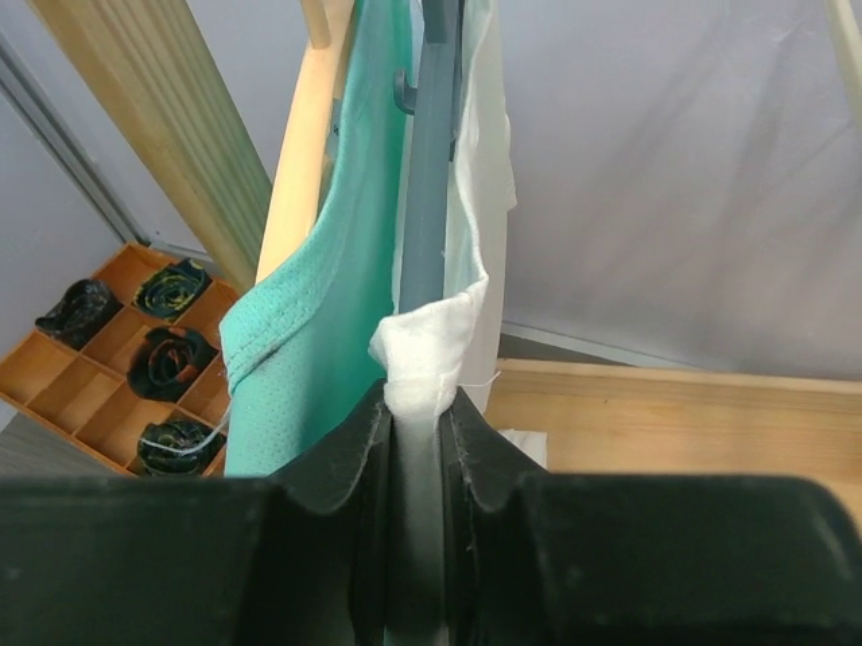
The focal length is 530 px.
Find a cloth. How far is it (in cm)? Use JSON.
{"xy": [171, 355], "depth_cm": 63.1}
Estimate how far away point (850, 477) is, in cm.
53.8
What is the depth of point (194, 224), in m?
0.21
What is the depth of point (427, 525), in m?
0.11
